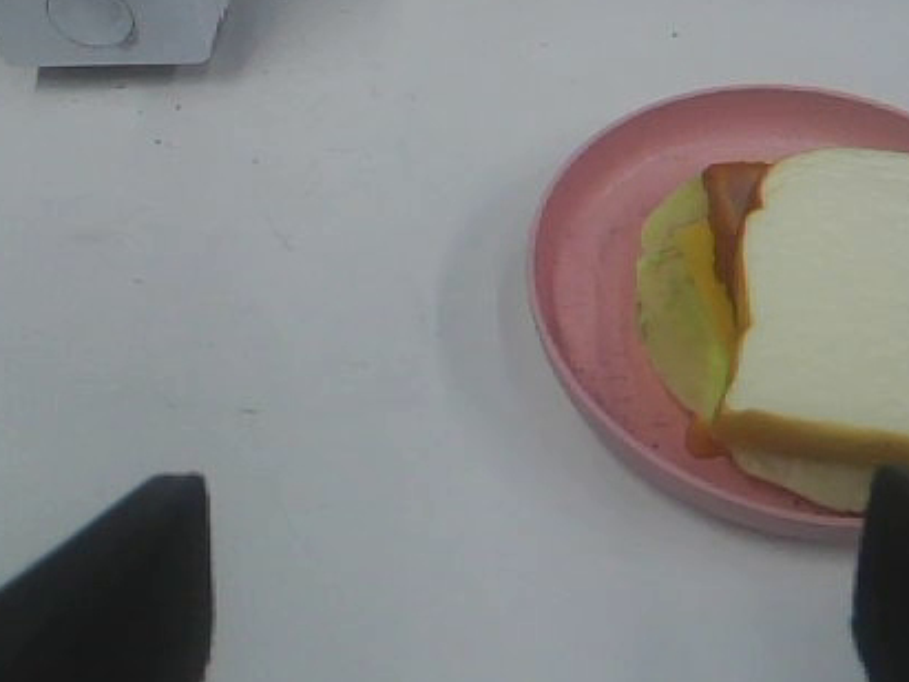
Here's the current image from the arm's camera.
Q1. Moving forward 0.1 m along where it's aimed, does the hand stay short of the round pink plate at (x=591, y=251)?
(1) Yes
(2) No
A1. (1)

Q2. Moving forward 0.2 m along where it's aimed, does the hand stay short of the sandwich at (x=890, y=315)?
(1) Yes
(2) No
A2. (1)

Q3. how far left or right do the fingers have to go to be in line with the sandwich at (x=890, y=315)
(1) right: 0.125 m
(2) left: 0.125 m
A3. (1)

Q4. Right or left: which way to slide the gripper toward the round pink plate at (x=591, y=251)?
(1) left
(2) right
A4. (2)

